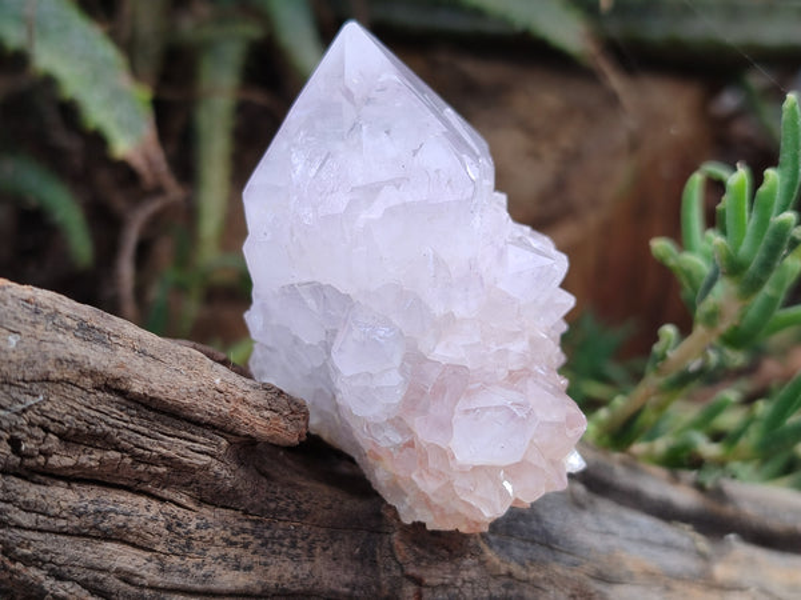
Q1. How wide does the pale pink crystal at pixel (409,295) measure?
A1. 52 mm

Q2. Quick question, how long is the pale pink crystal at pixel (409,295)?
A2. 79 mm

